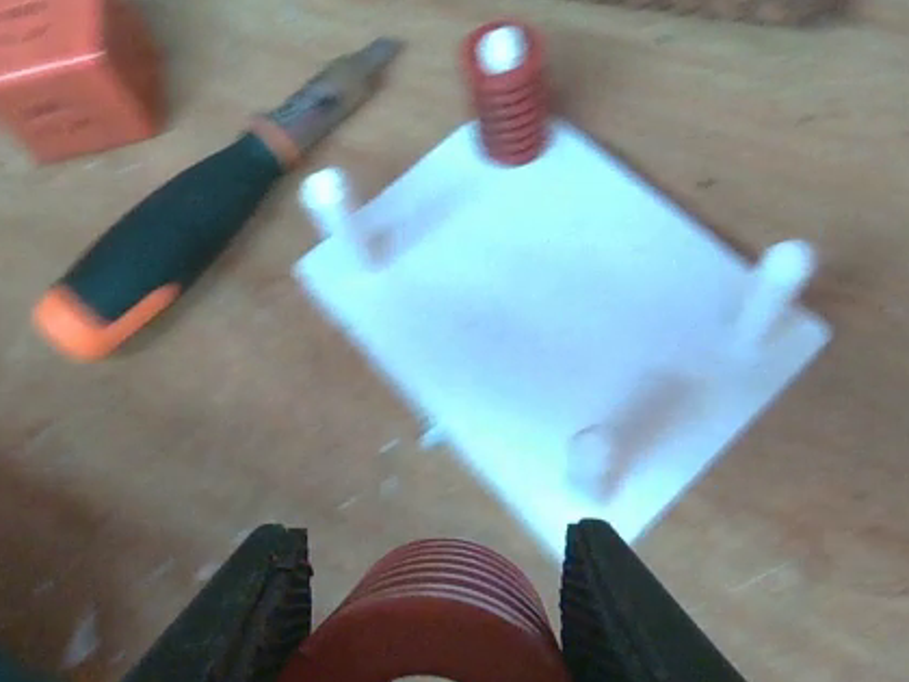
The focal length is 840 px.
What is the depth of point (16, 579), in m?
0.307
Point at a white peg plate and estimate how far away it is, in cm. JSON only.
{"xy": [578, 310], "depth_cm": 30.6}
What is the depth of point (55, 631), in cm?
29.6
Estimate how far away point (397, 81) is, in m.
0.384
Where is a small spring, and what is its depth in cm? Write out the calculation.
Location: (505, 96)
Edges: (469, 100), (548, 86)
Size in the image = sqrt((548 - 469)**2 + (100 - 86)**2) = 80 px
True size ~ 2.9 cm
Distance from the camera = focal length * true size / size in the image = 840 * 2.9 / 80 = 30.4 cm
